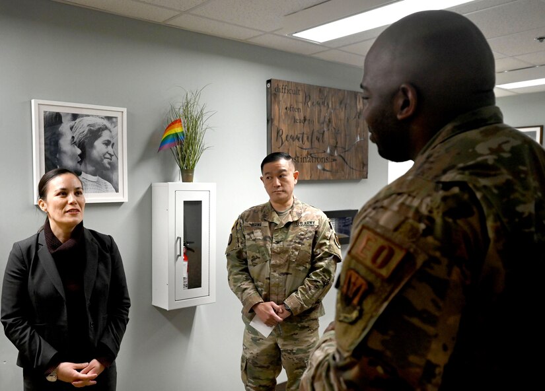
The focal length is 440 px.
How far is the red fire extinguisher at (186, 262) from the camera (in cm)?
276.6
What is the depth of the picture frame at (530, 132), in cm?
520.7
